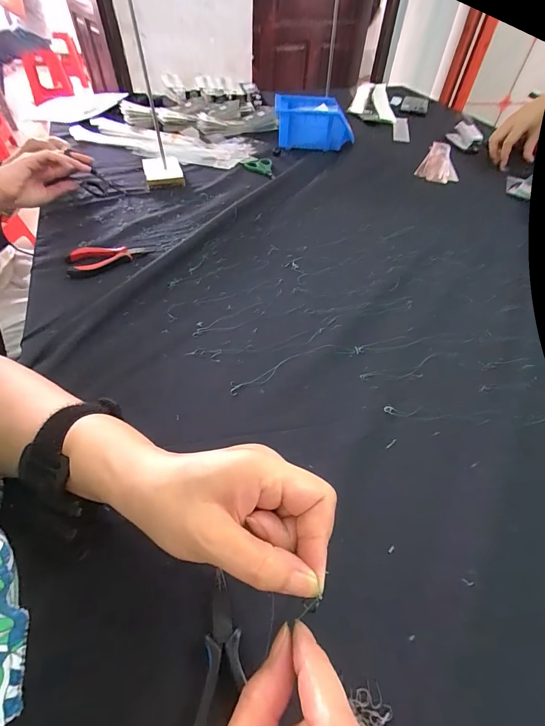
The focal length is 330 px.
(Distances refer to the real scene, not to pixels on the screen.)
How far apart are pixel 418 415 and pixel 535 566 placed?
145 millimetres

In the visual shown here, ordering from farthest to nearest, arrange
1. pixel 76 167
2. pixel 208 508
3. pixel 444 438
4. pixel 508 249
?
pixel 508 249 > pixel 76 167 > pixel 444 438 > pixel 208 508

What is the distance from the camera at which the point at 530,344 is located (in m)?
0.398

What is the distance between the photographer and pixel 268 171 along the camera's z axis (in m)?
0.686

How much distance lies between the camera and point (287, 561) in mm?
165

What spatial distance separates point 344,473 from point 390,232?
43.5 centimetres

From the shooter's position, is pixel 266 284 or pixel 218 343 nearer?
pixel 218 343

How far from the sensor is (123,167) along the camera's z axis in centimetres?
67.5

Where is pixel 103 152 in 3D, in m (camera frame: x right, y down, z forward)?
(-0.369, -0.462, 0.729)

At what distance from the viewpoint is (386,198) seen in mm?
631

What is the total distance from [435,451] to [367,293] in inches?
9.12

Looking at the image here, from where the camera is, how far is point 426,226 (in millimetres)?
592

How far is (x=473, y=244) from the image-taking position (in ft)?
1.885

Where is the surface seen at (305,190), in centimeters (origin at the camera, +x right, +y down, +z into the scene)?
(6.5, -34.3, 66.0)

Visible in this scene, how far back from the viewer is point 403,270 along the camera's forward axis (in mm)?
501

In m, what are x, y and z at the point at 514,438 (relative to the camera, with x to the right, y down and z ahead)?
(0.234, 0.074, 0.322)

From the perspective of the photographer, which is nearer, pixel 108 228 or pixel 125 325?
pixel 125 325

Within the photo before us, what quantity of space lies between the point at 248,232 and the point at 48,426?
1.412ft

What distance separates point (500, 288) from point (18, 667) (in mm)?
617

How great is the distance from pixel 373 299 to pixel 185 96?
823 millimetres

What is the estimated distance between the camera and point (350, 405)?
34.6 cm

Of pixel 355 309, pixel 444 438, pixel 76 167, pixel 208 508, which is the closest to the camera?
pixel 208 508

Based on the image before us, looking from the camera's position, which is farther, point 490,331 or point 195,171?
point 195,171
